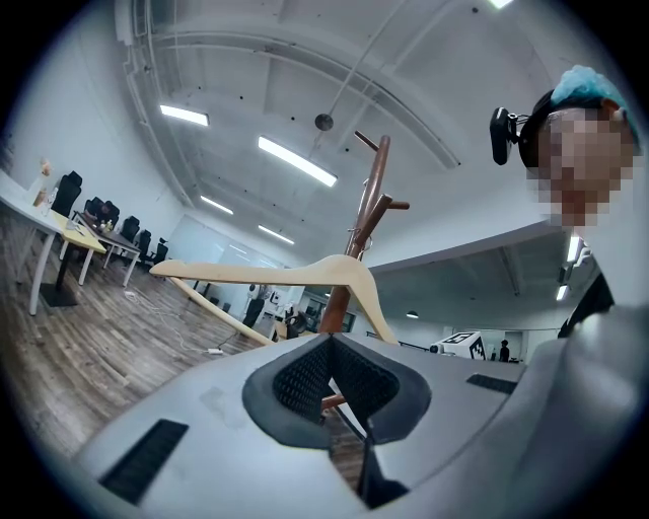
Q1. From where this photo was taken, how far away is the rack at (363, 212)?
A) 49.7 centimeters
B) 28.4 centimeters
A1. B

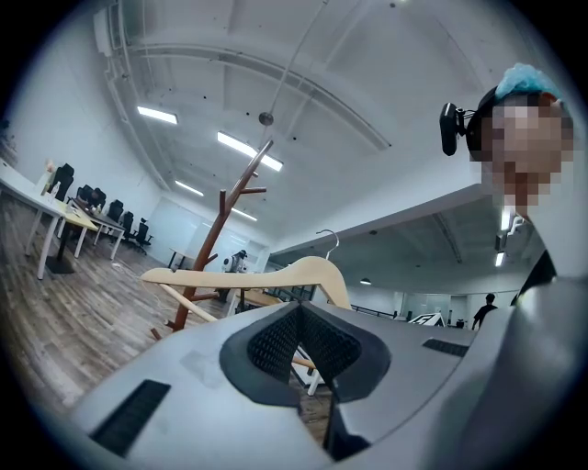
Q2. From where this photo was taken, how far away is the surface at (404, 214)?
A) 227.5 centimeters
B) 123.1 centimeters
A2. B

